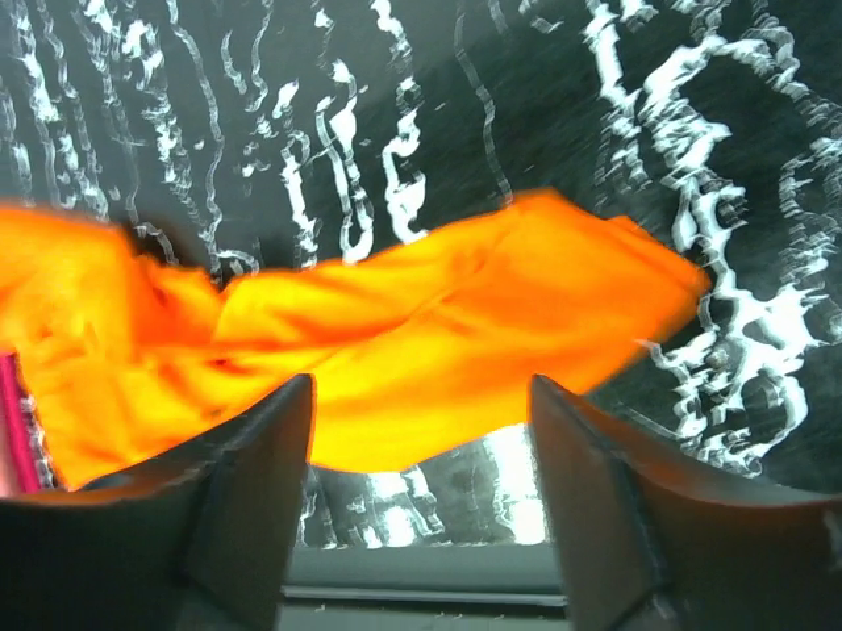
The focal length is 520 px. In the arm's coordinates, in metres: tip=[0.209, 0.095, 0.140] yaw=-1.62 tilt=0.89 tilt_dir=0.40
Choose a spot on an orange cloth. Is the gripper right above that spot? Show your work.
Orange cloth: pixel (422, 341)
Going straight down, the gripper lands at: (530, 342)
Offset right in the image ≈ -0.055 m
Offset up in the image ≈ -0.002 m
Image right, in the arm's axes = (cos(yaw), sin(yaw)) = (cos(-1.62), sin(-1.62)) = (-0.049, -0.999)
Image up, in the arm's axes = (-sin(yaw), cos(yaw)) = (0.999, -0.049)
Move = offset right * image right + offset up * image up = -0.055 * (-0.049, -0.999) + (-0.002) * (0.999, -0.049) = (0.001, 0.055) m
Target = tip + move = (0.209, 0.095) + (0.001, 0.055) = (0.210, 0.150) m
Length of the move = sqrt(0.001^2 + 0.055^2) = 0.055 m
Lined up (within 0.02 m)? 0.055 >= 0.02, so no
